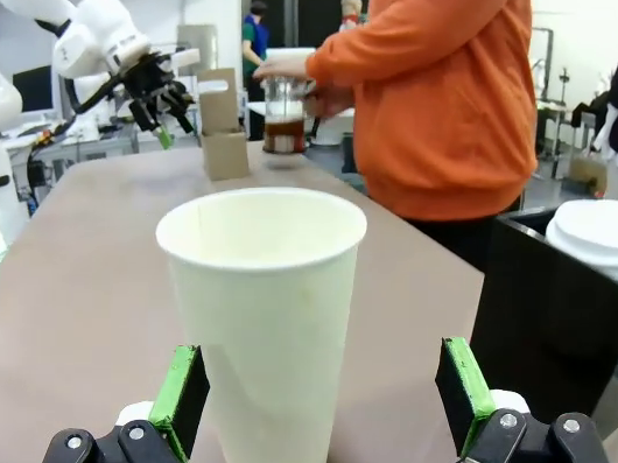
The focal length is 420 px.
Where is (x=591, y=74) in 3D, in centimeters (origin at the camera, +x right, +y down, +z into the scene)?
(388.6, -218.4, 463.7)

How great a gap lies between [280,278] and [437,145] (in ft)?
1.781

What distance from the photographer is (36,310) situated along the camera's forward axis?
391 millimetres

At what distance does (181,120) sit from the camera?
0.809 meters

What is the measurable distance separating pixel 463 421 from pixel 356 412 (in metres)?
0.199

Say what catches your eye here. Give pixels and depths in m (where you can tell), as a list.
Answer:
- drink (283,135): 0.934 m
- cup (262,304): 0.145 m
- black box (531,316): 0.225 m
- glass press pot (283,106)
- white lid (612,234): 0.207 m

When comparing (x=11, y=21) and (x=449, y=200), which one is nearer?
(x=449, y=200)

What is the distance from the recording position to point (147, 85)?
0.717 metres

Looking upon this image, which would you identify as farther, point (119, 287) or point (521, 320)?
point (119, 287)

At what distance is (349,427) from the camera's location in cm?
27.1

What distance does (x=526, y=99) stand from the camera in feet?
1.974

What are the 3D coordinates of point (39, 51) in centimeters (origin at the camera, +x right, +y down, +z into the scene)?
(-367.7, -250.8, 463.4)

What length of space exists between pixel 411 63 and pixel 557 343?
49.5 centimetres

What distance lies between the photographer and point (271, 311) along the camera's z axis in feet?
0.483

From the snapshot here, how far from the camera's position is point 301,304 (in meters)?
0.150

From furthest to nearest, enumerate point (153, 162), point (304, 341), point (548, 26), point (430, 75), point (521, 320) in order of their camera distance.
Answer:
1. point (548, 26)
2. point (153, 162)
3. point (430, 75)
4. point (521, 320)
5. point (304, 341)

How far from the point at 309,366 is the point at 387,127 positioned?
0.563m

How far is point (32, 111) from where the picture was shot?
2708 mm
